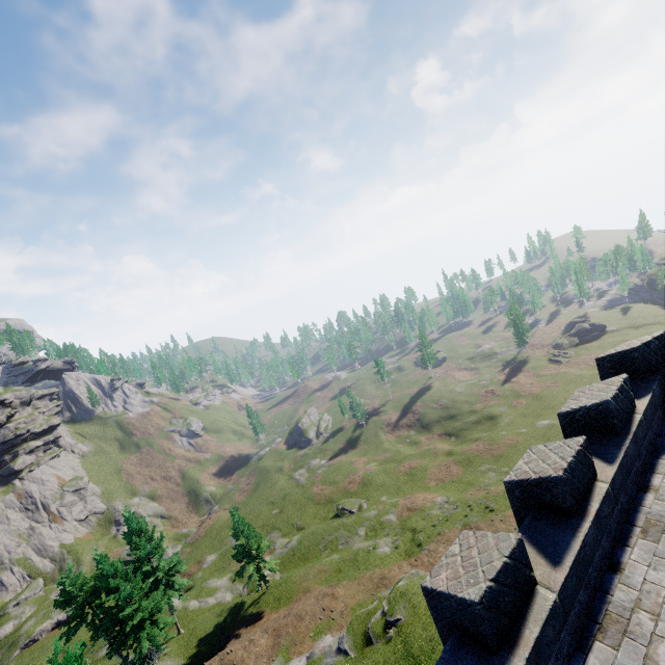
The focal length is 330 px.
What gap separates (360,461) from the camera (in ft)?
219

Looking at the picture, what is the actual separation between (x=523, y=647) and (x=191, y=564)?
2518 inches

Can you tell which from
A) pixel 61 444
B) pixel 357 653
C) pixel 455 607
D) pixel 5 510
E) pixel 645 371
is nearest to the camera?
pixel 455 607

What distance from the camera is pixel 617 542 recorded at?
254 inches

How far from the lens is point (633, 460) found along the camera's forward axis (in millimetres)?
7336

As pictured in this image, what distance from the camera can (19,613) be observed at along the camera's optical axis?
48.0 metres

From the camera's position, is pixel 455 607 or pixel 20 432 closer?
pixel 455 607

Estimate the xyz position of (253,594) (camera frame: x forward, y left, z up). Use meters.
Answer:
(37.44, 8.95, -29.54)

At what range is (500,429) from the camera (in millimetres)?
57938

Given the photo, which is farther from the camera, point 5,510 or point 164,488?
point 164,488

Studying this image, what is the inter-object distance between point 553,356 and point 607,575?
85164 millimetres

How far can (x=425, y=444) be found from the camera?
222ft

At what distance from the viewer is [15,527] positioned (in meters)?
57.4

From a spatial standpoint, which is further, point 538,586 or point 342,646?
point 342,646

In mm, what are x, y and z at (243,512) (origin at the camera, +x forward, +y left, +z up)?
(63188, 16883, -34259)

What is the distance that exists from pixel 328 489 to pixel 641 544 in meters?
59.2

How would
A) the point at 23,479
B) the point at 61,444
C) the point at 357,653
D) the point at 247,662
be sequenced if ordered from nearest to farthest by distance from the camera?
the point at 357,653
the point at 247,662
the point at 23,479
the point at 61,444

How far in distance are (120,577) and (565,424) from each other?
3734 centimetres

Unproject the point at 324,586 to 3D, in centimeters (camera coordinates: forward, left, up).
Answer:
(3438, 81, -2626)

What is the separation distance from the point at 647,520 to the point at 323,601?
3449 cm

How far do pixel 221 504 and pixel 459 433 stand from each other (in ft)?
166

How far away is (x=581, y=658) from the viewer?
506 centimetres

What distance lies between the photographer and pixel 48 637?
4534 centimetres
